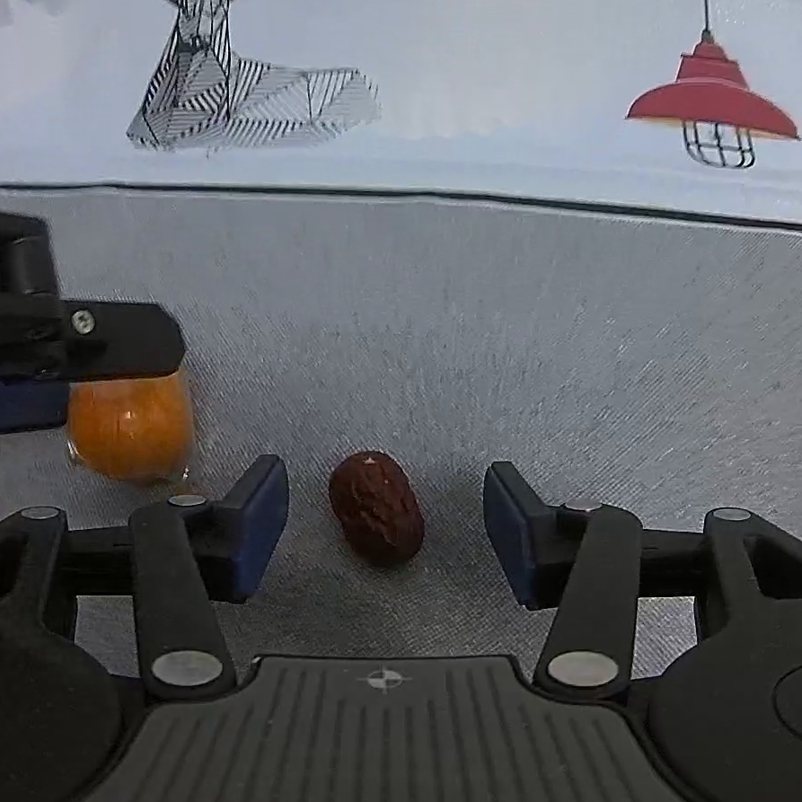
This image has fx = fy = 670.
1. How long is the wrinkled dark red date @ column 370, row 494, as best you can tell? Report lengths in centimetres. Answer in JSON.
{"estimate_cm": 3.2}
